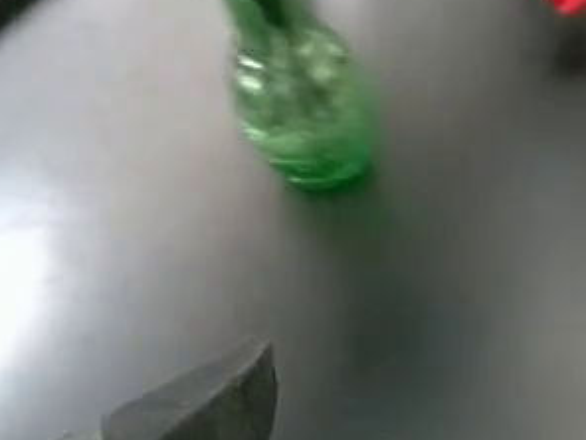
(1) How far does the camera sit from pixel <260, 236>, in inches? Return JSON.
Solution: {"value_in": 14.7}
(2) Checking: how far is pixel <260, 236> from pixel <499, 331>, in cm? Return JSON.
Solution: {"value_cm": 14.7}
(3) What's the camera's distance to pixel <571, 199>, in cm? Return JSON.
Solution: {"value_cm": 32.3}
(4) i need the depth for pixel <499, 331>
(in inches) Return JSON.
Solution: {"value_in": 11.5}
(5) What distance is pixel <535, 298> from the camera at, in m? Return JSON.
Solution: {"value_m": 0.295}
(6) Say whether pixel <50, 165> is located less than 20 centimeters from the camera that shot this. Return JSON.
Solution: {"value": false}
